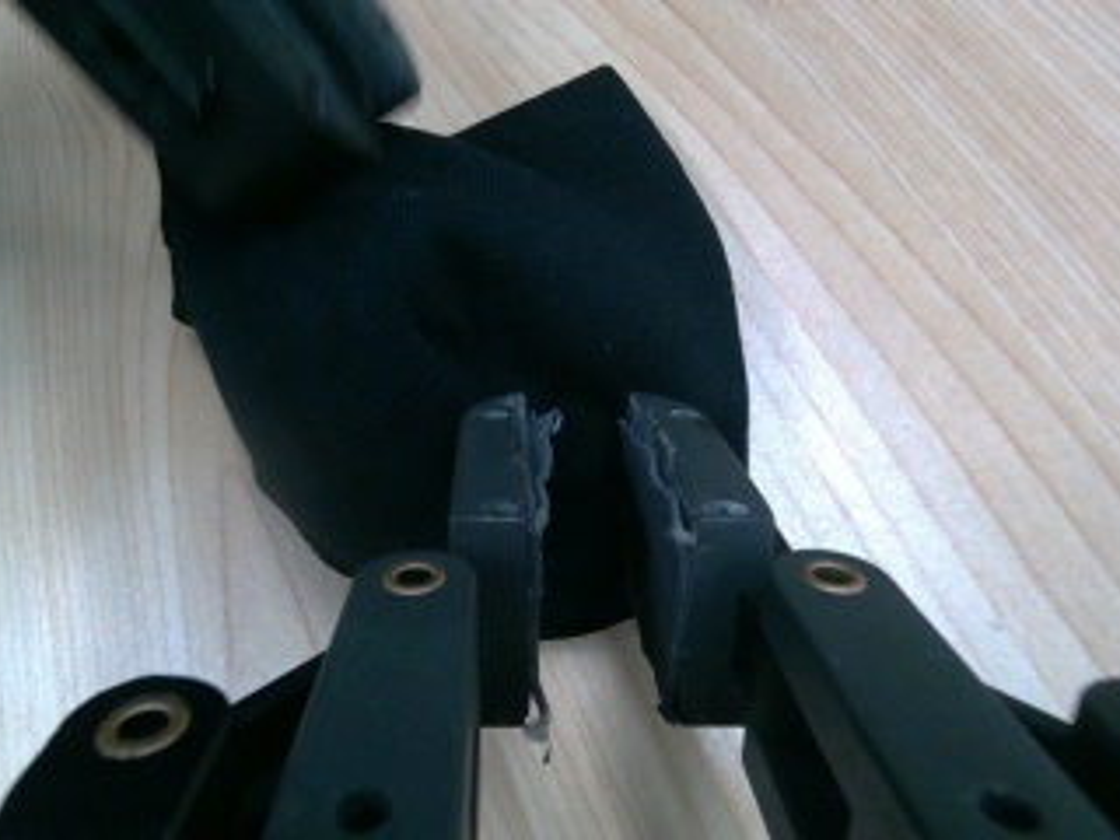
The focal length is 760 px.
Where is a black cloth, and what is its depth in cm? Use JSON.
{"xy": [495, 267], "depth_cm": 9.0}
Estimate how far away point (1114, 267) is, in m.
0.13
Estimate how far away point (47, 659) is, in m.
0.12
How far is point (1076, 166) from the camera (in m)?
0.14
